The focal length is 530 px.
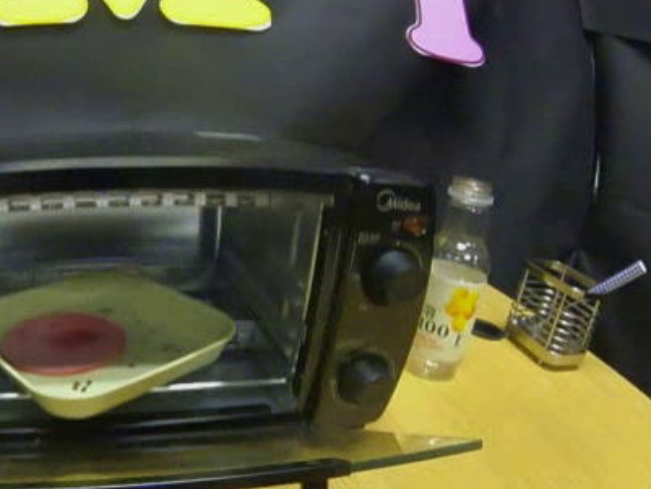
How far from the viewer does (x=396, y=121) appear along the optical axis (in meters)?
0.719

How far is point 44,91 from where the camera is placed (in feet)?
1.606

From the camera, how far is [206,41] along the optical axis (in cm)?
57.2

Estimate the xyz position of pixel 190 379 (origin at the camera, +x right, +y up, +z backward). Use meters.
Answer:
(-0.075, -0.086, -0.276)

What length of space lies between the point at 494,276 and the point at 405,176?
65.5cm

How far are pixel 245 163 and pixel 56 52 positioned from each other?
410 millimetres

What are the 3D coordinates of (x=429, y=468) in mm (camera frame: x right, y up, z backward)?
(76, -153, -302)

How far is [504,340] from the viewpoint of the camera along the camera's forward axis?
537 millimetres

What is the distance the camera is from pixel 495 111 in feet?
2.669

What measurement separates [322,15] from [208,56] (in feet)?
0.581

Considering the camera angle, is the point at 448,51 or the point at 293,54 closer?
the point at 293,54

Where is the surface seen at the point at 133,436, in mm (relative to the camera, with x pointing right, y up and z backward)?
(-99, -114, -242)

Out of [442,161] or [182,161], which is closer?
[182,161]

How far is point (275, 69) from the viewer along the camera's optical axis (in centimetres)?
61.8

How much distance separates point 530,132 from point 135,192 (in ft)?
2.627

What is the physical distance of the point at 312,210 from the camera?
10.23 inches

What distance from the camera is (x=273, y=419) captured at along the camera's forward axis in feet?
0.899

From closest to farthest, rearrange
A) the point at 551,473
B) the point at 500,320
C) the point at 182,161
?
1. the point at 182,161
2. the point at 551,473
3. the point at 500,320

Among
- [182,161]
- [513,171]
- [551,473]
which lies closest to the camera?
[182,161]

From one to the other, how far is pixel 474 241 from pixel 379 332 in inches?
6.41

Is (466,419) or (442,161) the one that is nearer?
(466,419)

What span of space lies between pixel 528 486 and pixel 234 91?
53.6 cm

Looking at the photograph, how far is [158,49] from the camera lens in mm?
545
